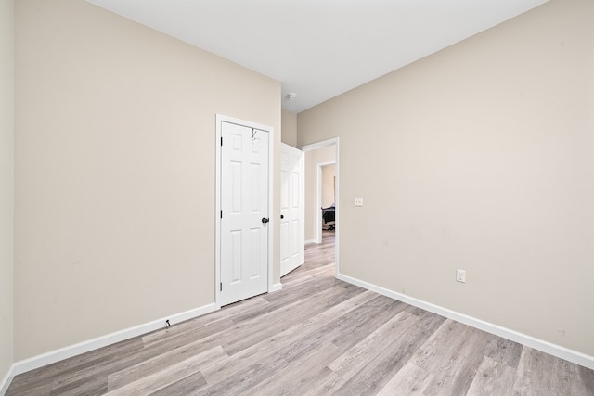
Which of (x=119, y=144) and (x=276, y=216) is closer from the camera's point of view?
(x=119, y=144)

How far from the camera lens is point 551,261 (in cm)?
177

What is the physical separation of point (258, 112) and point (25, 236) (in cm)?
230

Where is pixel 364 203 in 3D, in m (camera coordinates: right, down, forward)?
(0.93, 0.08, 3.07)

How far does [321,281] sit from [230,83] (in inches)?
112

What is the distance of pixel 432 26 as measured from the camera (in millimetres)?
2014

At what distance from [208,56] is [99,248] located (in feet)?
6.95

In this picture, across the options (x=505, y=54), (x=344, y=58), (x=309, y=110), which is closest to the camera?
(x=505, y=54)

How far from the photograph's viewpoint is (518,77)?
1.90 m

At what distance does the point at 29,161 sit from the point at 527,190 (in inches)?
151

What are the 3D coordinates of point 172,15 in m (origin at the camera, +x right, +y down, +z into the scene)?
(-1.07, -1.57, 1.92)

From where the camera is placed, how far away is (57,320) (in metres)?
1.67

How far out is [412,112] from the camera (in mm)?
2578

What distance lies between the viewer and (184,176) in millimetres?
2244

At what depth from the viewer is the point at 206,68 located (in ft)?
7.80

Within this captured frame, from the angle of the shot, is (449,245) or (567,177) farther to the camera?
(449,245)

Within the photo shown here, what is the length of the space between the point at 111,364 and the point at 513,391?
9.04ft

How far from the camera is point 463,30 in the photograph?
2.06 metres

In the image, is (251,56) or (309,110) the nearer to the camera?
(251,56)

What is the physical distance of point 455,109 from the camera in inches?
89.0

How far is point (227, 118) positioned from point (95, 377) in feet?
7.94

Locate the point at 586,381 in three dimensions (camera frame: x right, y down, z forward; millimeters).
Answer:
(1941, 1234, 1499)

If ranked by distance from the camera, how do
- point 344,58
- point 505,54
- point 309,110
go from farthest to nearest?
point 309,110
point 344,58
point 505,54
